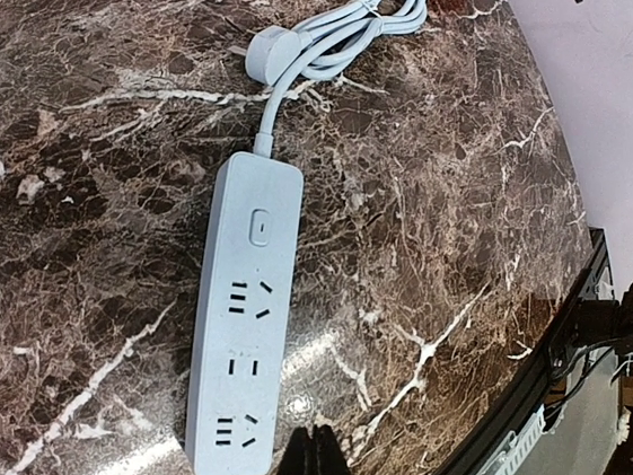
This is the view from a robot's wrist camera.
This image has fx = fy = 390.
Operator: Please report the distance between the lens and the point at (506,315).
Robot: 35.4 cm
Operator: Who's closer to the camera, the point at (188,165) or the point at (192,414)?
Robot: The point at (192,414)
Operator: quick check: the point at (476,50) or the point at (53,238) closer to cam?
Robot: The point at (53,238)
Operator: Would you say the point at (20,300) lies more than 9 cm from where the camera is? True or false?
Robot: True
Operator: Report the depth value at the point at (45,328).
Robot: 15.7 cm
